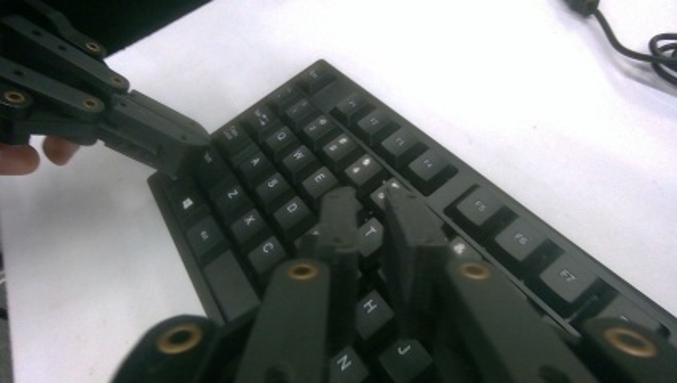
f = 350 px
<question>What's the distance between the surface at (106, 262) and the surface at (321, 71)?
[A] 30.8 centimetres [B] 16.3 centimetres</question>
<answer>B</answer>
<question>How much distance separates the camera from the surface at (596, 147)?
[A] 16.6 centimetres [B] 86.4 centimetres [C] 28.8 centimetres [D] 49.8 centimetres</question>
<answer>A</answer>
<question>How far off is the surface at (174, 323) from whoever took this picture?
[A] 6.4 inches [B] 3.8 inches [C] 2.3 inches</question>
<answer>C</answer>
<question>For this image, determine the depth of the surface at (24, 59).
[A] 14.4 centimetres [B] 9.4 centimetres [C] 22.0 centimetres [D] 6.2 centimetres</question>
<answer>A</answer>
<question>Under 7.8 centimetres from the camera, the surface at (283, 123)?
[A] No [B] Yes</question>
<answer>A</answer>
